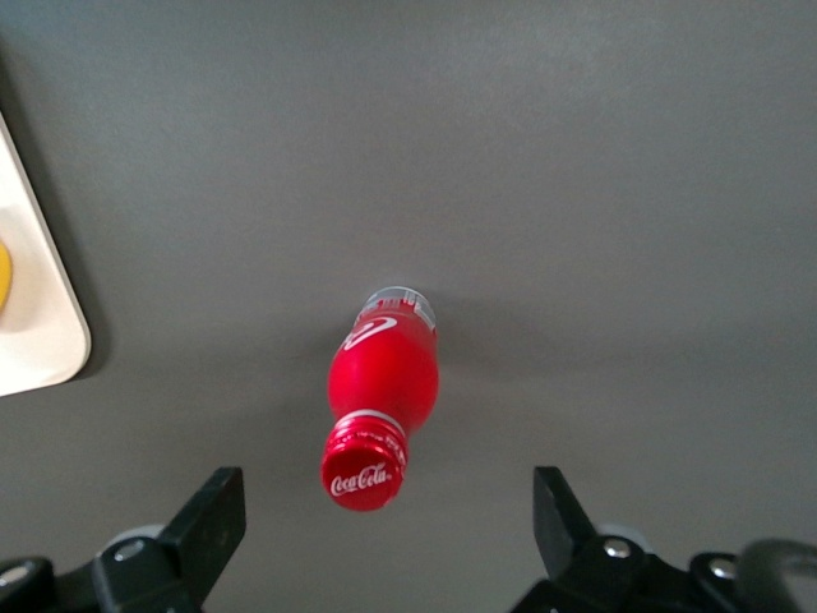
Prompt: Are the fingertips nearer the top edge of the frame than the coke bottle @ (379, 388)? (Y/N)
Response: N.

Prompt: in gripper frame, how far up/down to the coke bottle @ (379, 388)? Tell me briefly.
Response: It's 0.020 meters up in the gripper's frame.

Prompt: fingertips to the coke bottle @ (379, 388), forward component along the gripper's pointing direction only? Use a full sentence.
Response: The coke bottle @ (379, 388) lies ahead of the gripper tips, along the gripper axis, by 0.028 meters.

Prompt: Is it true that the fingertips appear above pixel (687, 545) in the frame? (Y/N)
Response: Y.

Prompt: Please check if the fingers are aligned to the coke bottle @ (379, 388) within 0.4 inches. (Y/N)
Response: N

